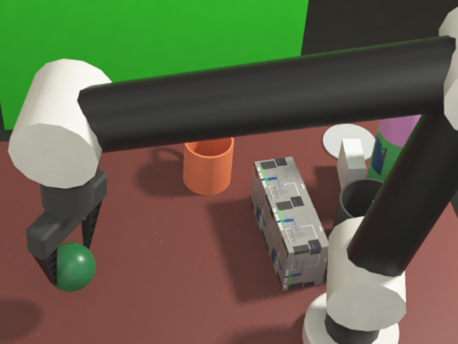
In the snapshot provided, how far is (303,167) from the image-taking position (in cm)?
151.5

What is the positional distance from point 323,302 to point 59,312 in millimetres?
369

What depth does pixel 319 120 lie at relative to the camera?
948mm

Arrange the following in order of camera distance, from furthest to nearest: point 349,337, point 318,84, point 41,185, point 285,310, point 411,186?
point 285,310
point 349,337
point 41,185
point 411,186
point 318,84

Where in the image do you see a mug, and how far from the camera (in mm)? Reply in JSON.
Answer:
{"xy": [208, 168], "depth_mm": 1415}

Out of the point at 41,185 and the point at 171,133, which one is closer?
the point at 171,133

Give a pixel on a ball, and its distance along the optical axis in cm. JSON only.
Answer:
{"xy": [74, 266], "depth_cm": 120.4}

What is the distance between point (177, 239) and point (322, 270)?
0.23 m

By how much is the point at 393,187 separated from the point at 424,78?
0.564ft

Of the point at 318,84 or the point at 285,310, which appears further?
the point at 285,310

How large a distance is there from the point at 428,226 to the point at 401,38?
225.1 cm

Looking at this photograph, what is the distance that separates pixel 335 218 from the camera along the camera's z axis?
134.9 cm

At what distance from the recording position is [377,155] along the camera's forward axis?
1387mm

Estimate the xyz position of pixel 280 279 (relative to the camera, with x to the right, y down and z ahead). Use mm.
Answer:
(75, 157, 1339)

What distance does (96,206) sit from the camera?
1.22 m

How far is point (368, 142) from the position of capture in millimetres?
1558

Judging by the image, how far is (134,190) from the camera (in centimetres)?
145.6

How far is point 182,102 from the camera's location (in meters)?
0.96

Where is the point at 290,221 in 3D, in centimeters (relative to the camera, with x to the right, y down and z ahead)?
(8.7, 7.1, 131.3)
